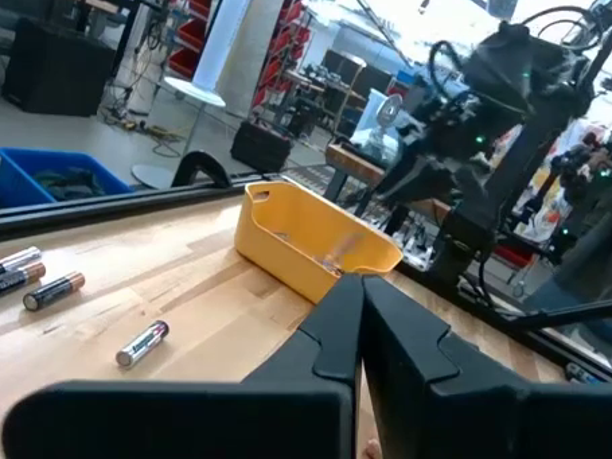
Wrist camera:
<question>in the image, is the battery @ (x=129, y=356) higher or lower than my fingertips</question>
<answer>In the image, the battery @ (x=129, y=356) appears lower than the fingertips.</answer>
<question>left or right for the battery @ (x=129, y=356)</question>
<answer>Confirmed: left.</answer>
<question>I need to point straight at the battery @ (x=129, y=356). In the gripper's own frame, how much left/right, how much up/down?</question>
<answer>You'd move 14.9 cm to the left and 13.9 cm down.</answer>
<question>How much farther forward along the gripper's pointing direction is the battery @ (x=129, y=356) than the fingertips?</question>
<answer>Looks like 15.7 cm.</answer>
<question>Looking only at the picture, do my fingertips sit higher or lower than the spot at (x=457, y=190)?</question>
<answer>In the picture, the fingertips appear lower than the spot at (x=457, y=190).</answer>
